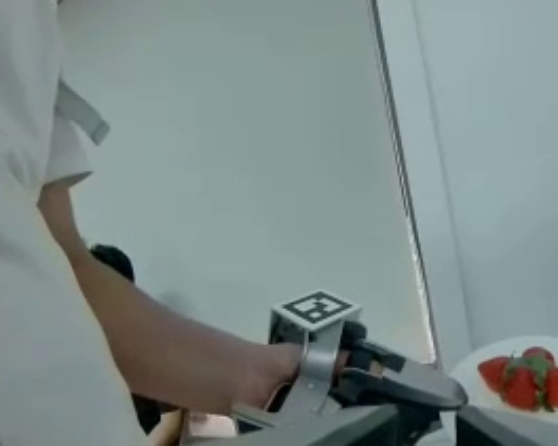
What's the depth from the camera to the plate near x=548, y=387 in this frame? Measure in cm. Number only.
14.7

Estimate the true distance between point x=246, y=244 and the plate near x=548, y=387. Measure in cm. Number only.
121.1

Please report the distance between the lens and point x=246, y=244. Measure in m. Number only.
1.319

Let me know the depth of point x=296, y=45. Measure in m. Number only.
1.175

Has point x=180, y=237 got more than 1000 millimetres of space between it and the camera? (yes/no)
yes

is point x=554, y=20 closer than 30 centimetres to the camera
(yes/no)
no

